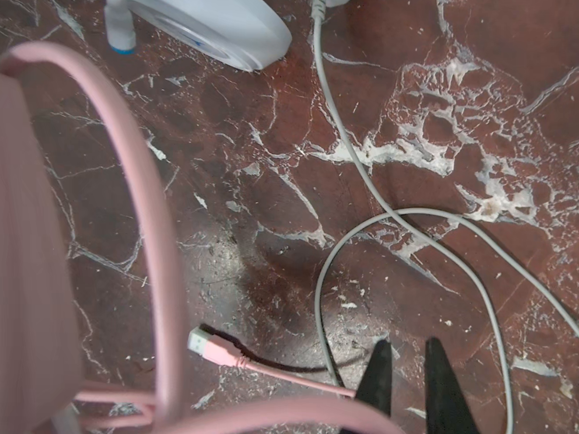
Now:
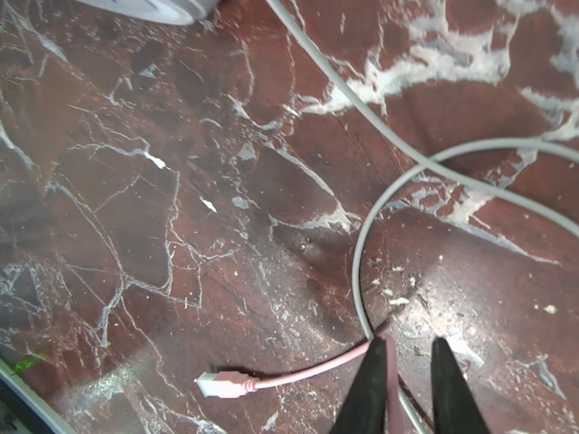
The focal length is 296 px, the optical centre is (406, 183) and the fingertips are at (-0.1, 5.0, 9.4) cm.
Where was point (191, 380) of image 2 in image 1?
[123, 357]
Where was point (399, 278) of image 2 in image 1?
[353, 288]
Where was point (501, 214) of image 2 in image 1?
[431, 257]
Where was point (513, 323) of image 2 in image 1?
[424, 329]
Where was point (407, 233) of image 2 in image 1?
[367, 257]
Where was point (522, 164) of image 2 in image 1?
[449, 228]
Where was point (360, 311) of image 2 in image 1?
[317, 309]
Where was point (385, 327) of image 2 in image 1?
[333, 323]
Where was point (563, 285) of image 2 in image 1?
[459, 308]
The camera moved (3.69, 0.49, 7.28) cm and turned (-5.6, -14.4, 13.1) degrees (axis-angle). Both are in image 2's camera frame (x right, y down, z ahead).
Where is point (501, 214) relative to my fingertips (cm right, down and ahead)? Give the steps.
Same point in image 1: (431, 257)
Lens distortion: small, but non-square pixels can throw off triangulation
Estimated depth ≈ 14.4 cm
Right of the camera = (x - centre x) * depth / focal length = (501 - 406) * 14.4 / 296 = 4.6 cm
Down from the camera = (y - centre y) * depth / focal length = (214 - 183) * 14.4 / 296 = 1.5 cm
From the fingertips = (right, down, depth) - fingertips = (4.6, 1.5, 14.4) - (-0.1, 5.0, 9.4) = (4.7, -3.5, 5.0) cm
Between the fingers? no
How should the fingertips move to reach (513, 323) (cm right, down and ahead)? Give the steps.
Same point in image 1: (424, 329)
Lens distortion: small, but non-square pixels can throw off triangulation
Estimated depth ≈ 15.0 cm
Right of the camera ≈ 5.4 cm
Down from the camera ≈ 6.6 cm
From the fingertips = (right, down, depth) - fingertips = (5.4, 6.6, 15.0) - (-0.1, 5.0, 9.4) = (5.5, 1.6, 5.6) cm
Between the fingers? no
